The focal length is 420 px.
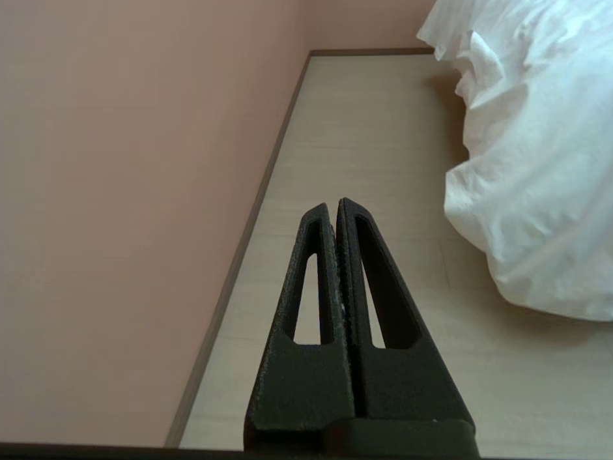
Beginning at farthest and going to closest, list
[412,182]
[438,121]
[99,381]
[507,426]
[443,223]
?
[438,121]
[412,182]
[443,223]
[507,426]
[99,381]

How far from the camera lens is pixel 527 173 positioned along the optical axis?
72.9cm

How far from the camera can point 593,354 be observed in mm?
883

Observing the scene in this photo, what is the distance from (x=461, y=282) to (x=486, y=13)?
2.509 feet

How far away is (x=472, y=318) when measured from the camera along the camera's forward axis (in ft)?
3.209

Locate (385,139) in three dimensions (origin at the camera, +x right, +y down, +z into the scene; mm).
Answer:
(330, -377, 1778)

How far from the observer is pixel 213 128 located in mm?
944

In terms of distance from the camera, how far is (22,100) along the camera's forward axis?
15.58 inches

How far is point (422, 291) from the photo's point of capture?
1.052 m

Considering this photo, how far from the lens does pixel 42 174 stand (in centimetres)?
42.4

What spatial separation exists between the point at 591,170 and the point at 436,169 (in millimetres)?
858

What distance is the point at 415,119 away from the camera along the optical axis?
1.942 metres

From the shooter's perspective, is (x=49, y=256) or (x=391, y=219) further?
(x=391, y=219)

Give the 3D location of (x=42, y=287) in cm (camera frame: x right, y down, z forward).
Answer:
(-27.3, 5.9, 42.8)

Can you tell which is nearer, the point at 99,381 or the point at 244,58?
the point at 99,381

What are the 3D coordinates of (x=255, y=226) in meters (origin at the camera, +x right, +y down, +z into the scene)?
(-0.158, -0.012, 1.312)

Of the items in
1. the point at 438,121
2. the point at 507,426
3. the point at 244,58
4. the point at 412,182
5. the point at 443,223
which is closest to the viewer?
the point at 507,426

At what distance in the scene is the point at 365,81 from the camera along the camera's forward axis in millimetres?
2409

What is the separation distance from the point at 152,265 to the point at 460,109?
1.760 m

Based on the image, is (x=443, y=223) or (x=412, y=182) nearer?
(x=443, y=223)

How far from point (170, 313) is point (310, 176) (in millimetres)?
918

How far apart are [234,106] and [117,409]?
2.553 feet

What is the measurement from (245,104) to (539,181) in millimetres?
803
